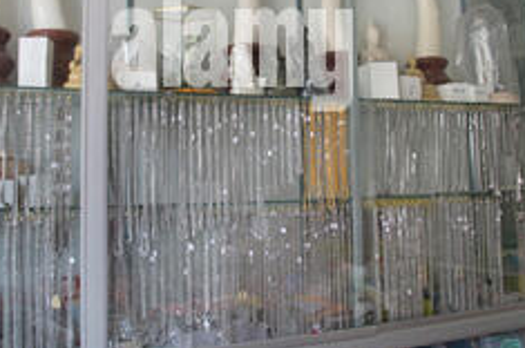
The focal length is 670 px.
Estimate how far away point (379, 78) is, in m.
2.275
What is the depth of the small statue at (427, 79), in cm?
238.3
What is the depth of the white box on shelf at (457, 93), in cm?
242.6
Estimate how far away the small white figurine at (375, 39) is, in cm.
230.8
